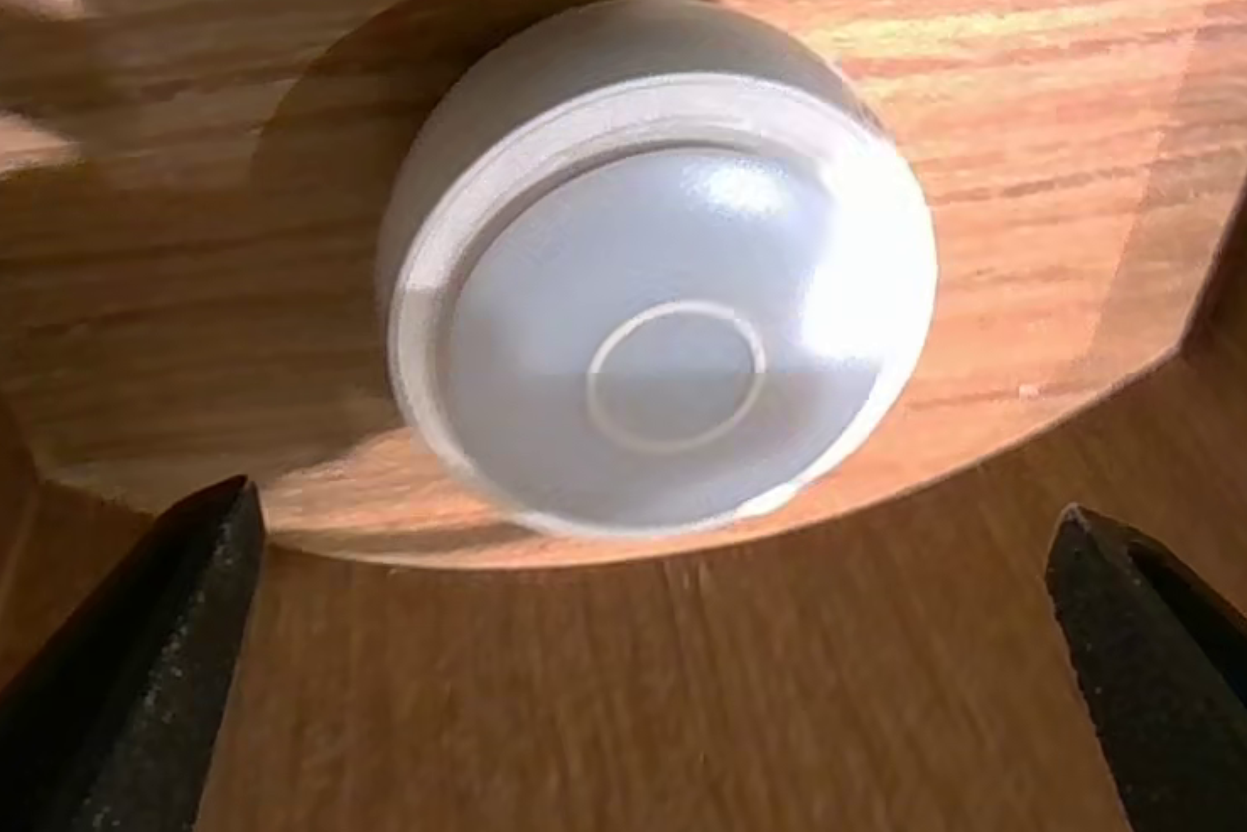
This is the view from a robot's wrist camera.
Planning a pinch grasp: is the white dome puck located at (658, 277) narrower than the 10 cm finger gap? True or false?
True.
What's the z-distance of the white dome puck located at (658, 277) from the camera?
Roughly 14.6 cm.
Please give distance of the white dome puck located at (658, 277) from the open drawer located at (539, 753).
Roughly 11.4 cm.
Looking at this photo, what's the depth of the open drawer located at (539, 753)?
Roughly 22.7 cm.
